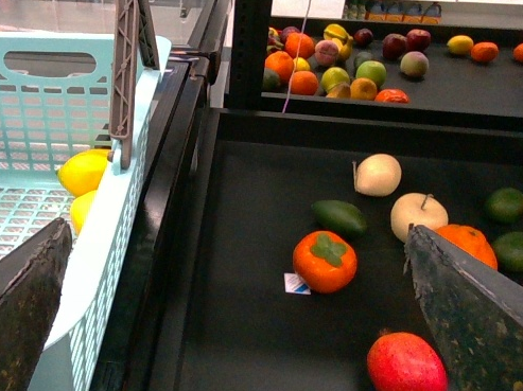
The lemon at pixel (81, 173) within 20 cm of the fingers' ends?
A. No
B. Yes
=> A
